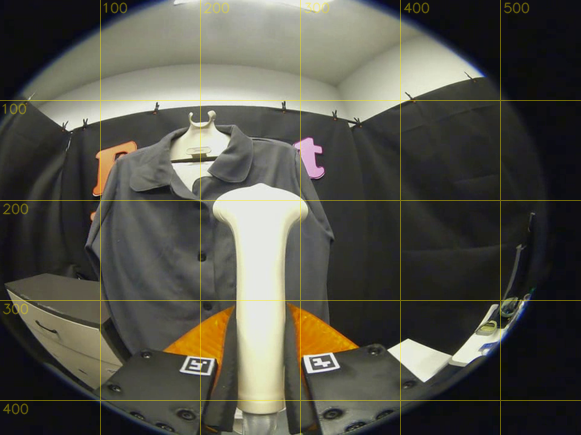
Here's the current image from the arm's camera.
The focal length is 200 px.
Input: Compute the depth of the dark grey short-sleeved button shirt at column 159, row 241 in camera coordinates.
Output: roughly 26.9 cm
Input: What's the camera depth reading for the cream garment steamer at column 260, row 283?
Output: roughly 12.2 cm
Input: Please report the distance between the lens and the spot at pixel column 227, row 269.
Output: roughly 29.7 cm
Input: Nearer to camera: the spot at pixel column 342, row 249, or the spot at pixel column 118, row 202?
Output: the spot at pixel column 118, row 202
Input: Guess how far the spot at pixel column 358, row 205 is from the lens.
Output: roughly 121.1 cm
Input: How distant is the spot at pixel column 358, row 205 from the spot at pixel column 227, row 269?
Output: roughly 107.5 cm
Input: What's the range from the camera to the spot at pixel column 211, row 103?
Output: roughly 110.1 cm
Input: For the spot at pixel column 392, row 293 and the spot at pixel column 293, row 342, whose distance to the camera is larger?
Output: the spot at pixel column 392, row 293
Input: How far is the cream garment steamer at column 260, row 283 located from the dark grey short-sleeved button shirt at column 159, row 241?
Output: roughly 24.2 cm
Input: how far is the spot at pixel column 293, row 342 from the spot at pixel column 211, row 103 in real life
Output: roughly 153.3 cm
